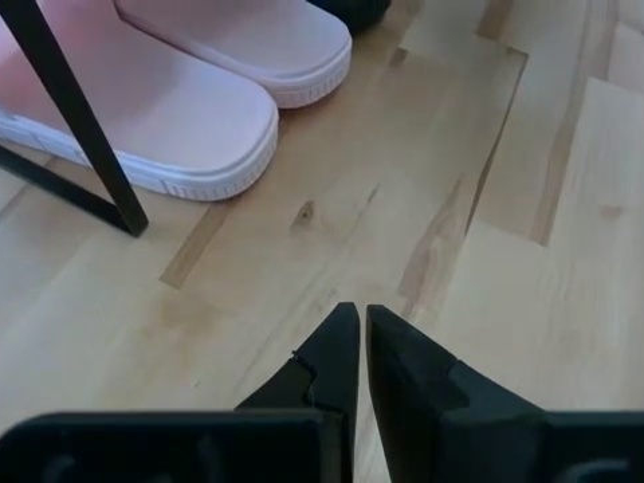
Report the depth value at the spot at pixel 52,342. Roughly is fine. about 20 cm
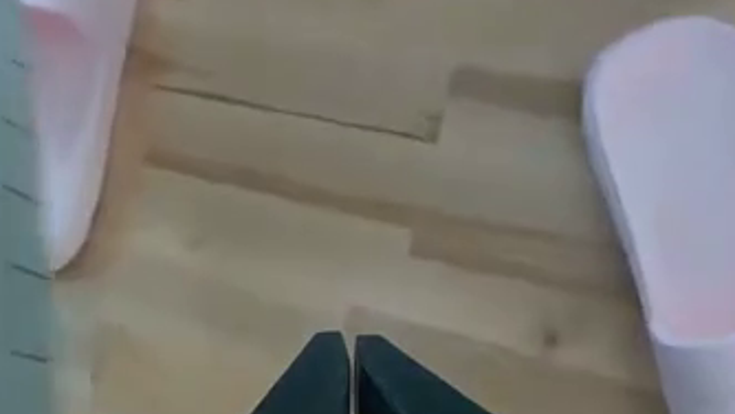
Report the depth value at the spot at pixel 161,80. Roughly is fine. about 40 cm
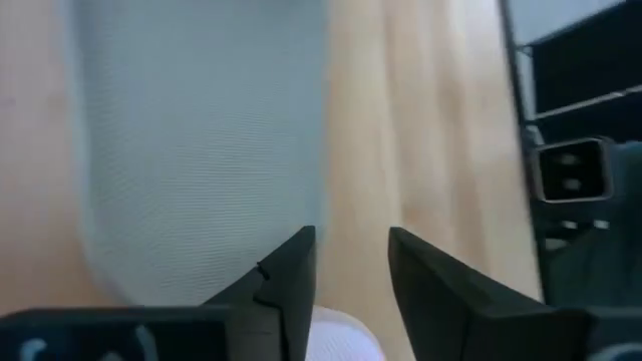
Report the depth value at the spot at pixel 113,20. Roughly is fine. about 12 cm
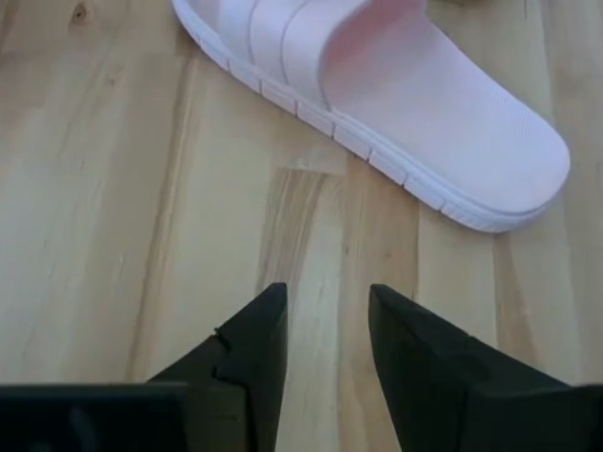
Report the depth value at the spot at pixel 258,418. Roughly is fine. about 6 cm
